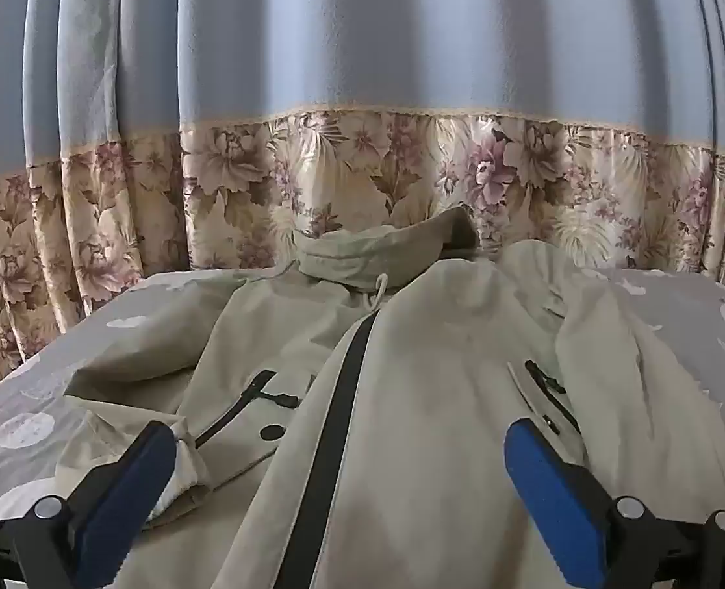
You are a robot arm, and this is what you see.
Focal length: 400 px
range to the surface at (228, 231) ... 27 inches
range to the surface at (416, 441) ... 7 inches
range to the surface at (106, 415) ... 8 inches
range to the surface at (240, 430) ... 9 inches
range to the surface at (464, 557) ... 5 inches
